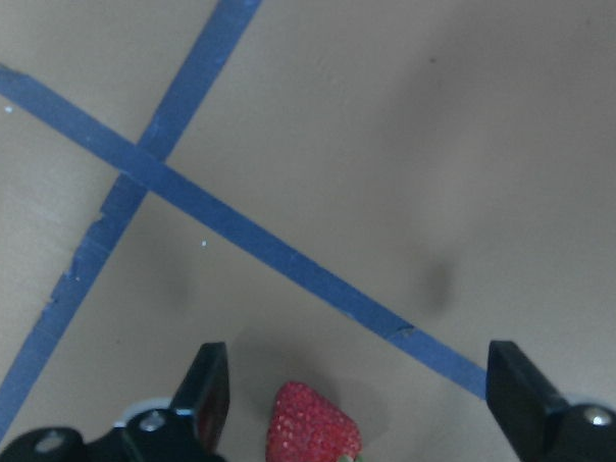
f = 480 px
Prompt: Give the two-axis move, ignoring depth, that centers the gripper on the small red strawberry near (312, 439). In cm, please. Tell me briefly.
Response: The offset is 1.4 cm left and 2.1 cm down.

